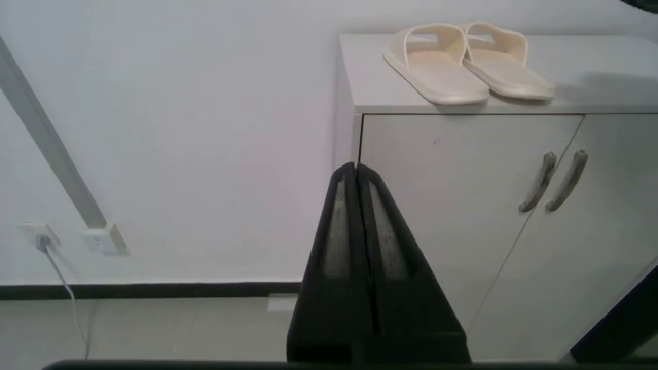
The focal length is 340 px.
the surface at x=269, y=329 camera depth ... 74.5 centimeters
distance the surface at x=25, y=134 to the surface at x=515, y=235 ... 71.2 centimeters
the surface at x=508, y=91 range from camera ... 27.7 centimeters
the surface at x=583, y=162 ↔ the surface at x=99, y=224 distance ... 75.0 centimeters
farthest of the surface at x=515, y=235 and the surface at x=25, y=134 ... The surface at x=25, y=134
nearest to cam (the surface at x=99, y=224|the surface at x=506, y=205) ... The surface at x=506, y=205
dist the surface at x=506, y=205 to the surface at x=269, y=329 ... 58.3 centimeters
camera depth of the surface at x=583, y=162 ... 31.6 centimeters
